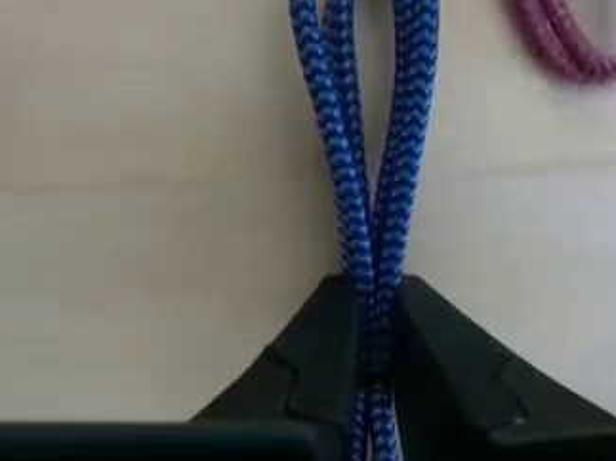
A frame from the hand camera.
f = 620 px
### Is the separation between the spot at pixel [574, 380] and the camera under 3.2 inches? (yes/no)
No.

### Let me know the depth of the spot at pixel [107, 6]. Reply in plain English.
The distance between the camera and the spot at pixel [107, 6] comes out to 4.0 inches.

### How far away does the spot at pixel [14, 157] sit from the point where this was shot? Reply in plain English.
The spot at pixel [14, 157] is at a depth of 4.1 inches.

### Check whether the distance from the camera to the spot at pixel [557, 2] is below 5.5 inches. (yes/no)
Yes.

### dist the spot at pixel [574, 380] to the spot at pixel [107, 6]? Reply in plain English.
A straight line from the spot at pixel [574, 380] to the spot at pixel [107, 6] would be 4.5 inches long.

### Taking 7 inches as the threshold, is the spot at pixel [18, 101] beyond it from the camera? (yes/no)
No.

